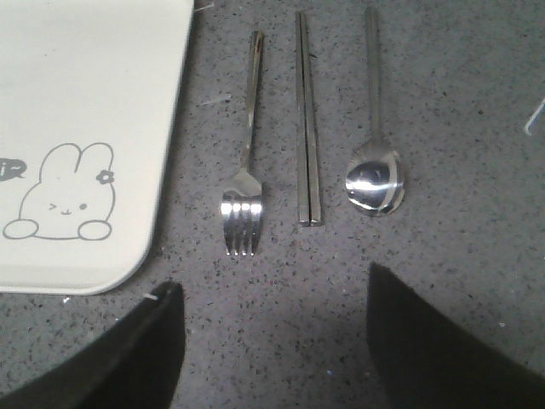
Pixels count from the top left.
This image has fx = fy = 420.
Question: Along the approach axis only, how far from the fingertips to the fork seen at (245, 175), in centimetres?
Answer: 16.1 cm

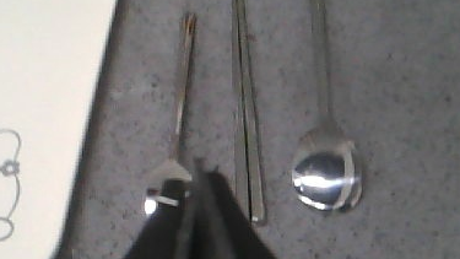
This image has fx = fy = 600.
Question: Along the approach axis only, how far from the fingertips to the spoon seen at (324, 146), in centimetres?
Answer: 20.2 cm

